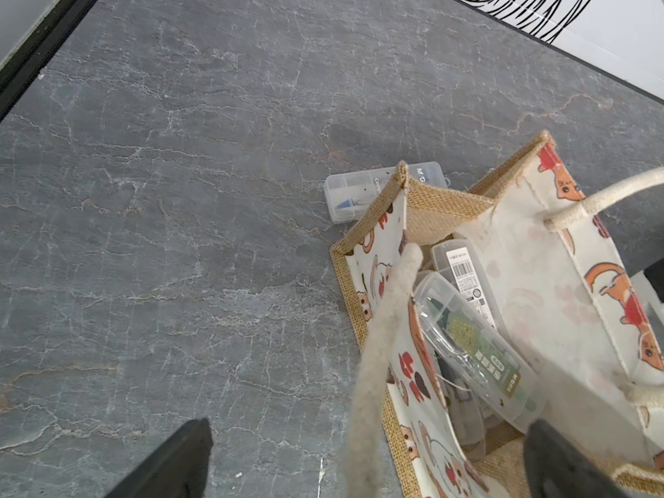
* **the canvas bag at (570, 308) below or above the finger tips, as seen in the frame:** Above.
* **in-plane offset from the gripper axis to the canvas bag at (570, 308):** Right by 0.151 metres / down by 0.088 metres.
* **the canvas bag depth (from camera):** 0.275 metres.
